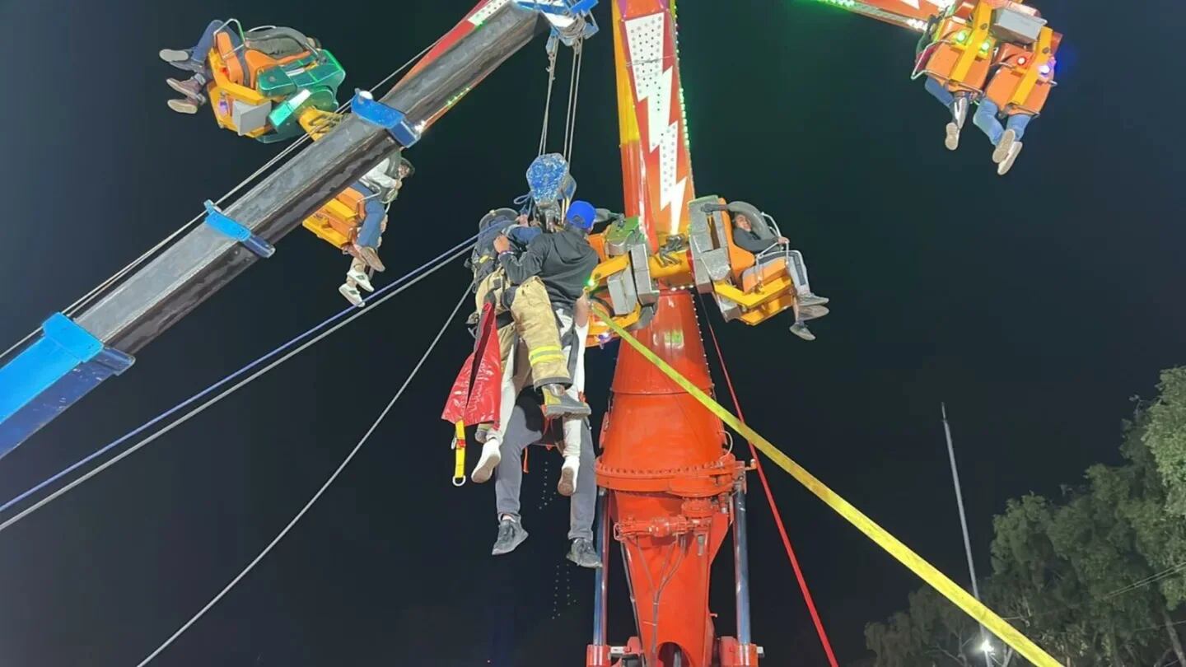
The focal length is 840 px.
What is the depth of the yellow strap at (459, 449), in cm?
495.3
